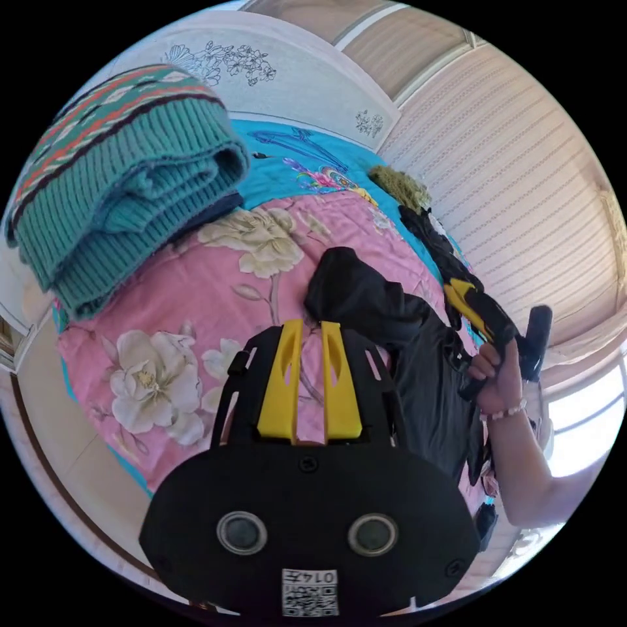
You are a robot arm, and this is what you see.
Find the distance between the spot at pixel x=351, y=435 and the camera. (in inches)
It's roughly 2.3 inches from the lens.
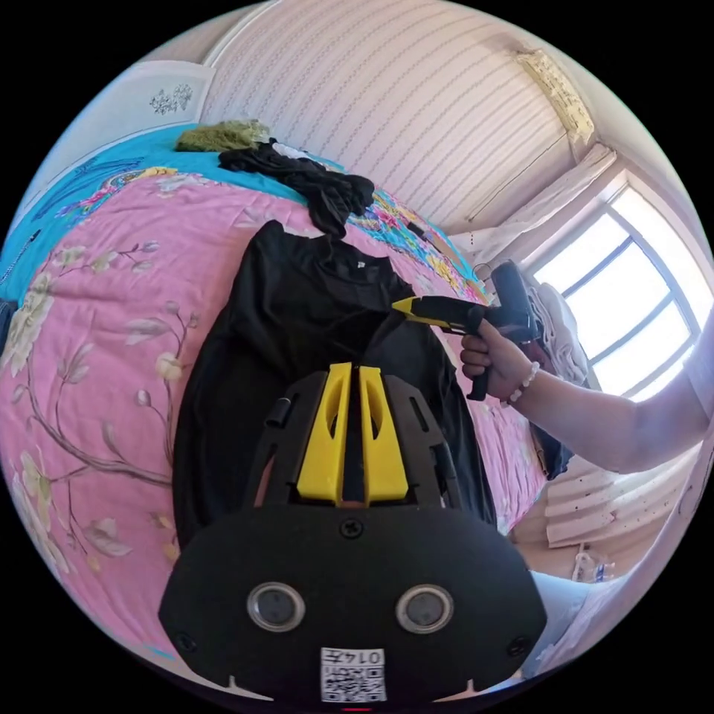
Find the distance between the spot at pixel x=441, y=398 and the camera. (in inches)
It's roughly 14.7 inches from the lens.
